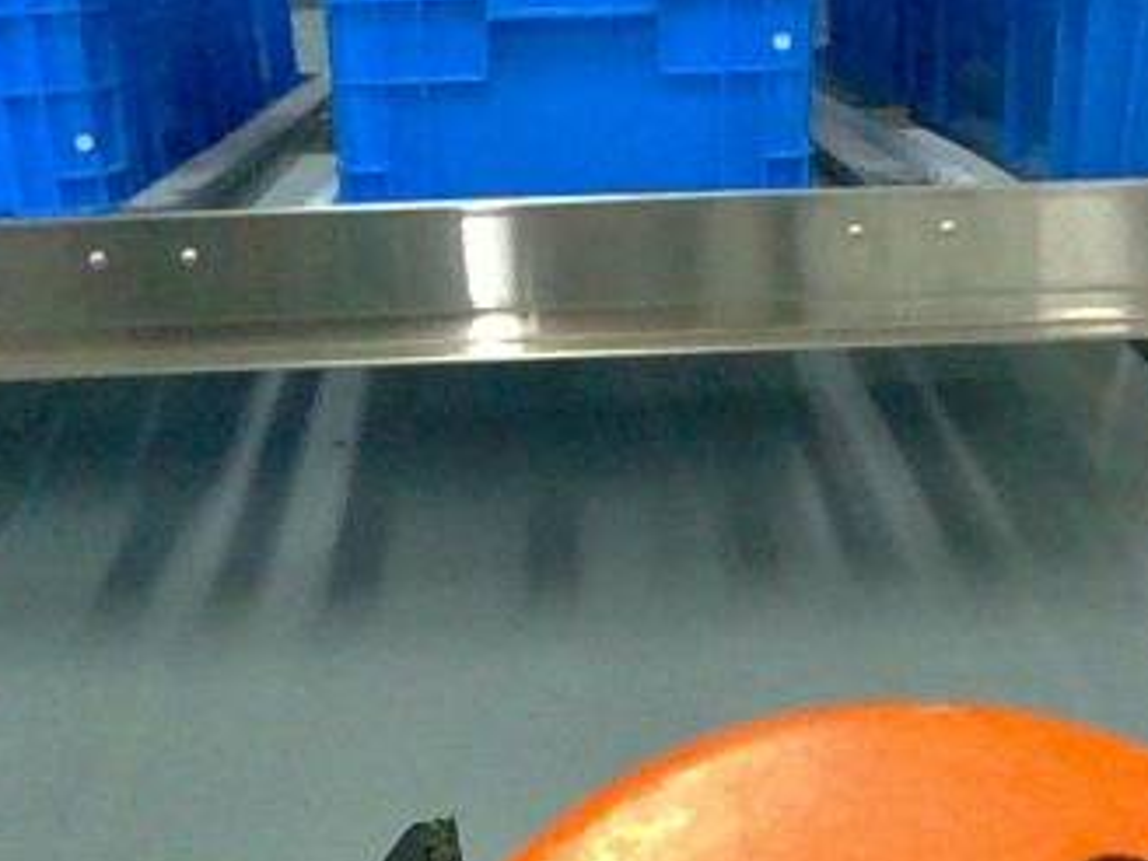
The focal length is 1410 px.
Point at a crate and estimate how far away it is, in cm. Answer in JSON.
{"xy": [603, 61], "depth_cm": 88.6}
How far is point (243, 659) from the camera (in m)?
1.102
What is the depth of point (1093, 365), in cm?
149.6
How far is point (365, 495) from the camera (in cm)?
132.1
